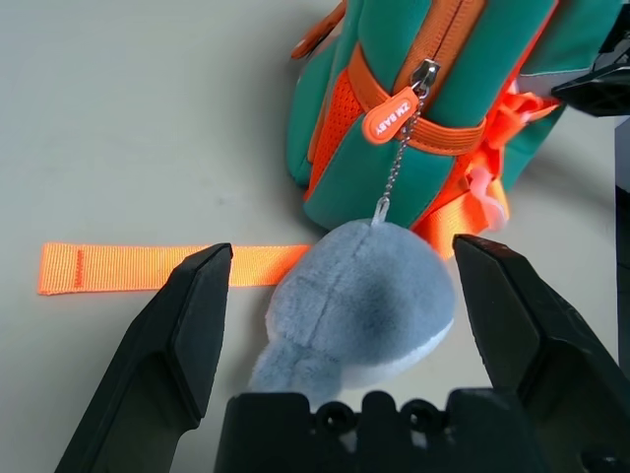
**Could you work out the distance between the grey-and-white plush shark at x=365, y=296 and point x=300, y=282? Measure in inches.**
1.2

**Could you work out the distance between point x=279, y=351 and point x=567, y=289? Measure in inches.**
11.0

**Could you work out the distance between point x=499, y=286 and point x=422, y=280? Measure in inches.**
3.0

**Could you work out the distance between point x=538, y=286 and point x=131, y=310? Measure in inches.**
6.9

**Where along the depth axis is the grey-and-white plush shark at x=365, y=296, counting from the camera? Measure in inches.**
6.7

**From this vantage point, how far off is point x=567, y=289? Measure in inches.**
12.8

